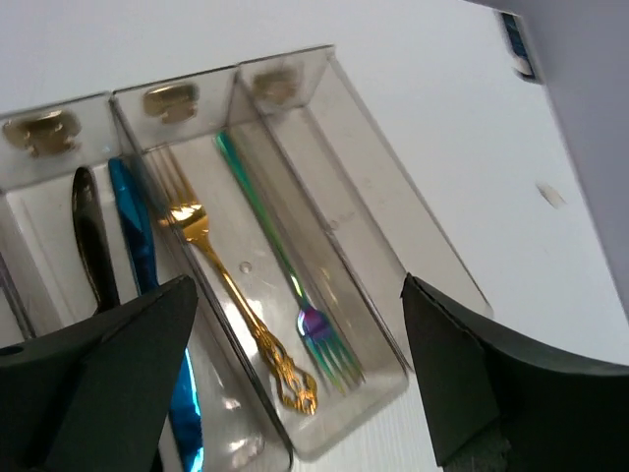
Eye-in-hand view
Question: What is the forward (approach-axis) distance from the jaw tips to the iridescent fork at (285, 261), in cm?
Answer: 9.0 centimeters

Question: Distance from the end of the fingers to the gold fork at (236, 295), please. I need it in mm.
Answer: 127 millimeters

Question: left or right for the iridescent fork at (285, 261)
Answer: Left

